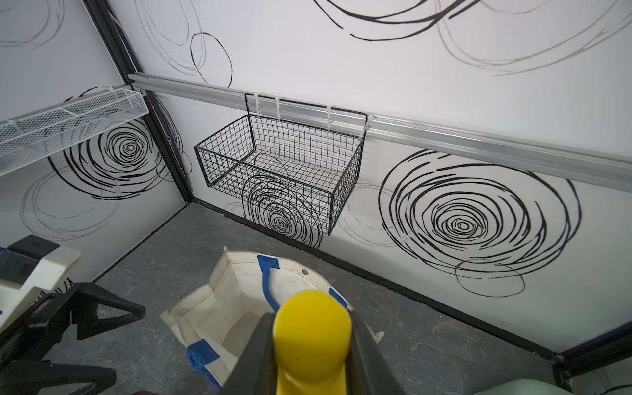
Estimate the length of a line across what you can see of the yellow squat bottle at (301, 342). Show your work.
Actual size ≈ 2.6 cm
Edges: (273, 342), (350, 342)
Apparent size = 350 - 273 = 77 px
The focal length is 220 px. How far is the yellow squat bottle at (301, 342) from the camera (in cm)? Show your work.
Distance = focal length * actual size / apparent size = 220 * 2.6 / 77 = 7.4 cm
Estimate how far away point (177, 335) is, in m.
0.326
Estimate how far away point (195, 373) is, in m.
0.479
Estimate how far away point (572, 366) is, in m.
0.481
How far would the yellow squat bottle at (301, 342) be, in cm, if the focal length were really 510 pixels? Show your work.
Distance = focal length * actual size / apparent size = 510 * 2.6 / 77 = 17.2 cm
